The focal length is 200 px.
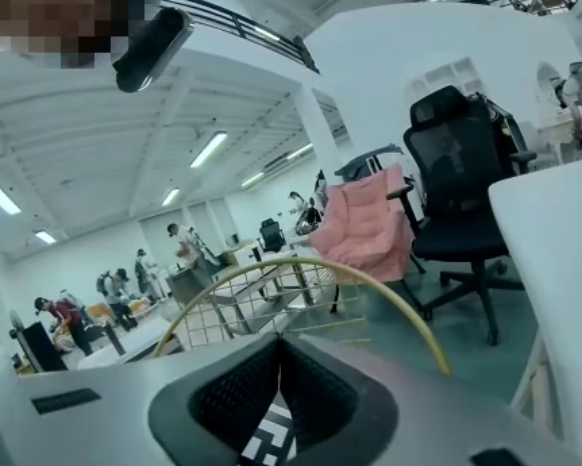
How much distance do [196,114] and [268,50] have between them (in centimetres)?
132.1

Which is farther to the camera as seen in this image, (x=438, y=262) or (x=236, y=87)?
(x=236, y=87)

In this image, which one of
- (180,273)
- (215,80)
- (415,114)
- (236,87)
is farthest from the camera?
(180,273)

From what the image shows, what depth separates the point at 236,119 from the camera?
10.421 ft

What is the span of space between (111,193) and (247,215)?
321.8cm

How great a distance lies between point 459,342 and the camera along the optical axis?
0.728 meters

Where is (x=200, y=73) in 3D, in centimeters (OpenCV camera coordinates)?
(-90.5, -162.2, 163.1)

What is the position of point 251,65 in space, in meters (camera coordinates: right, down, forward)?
(-0.394, -1.749, 1.735)

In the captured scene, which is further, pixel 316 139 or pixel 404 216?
pixel 316 139

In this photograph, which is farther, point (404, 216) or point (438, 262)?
point (438, 262)

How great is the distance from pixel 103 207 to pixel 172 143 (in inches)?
111.24

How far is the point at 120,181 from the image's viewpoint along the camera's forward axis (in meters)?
3.123

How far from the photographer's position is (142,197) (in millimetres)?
4160

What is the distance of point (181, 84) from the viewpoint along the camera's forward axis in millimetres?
1632

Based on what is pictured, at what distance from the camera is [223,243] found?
16.403ft

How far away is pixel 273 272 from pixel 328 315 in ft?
1.710

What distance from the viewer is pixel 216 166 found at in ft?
15.133

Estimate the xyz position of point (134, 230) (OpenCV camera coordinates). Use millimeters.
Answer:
(-3959, -61, 4352)

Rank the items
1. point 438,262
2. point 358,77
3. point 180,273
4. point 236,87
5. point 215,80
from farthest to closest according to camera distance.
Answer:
point 180,273 > point 358,77 > point 236,87 > point 215,80 > point 438,262

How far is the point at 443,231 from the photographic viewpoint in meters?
0.833

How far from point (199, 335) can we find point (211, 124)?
3.176 meters

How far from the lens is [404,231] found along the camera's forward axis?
3.487 ft

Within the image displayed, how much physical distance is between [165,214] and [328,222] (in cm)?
469.2
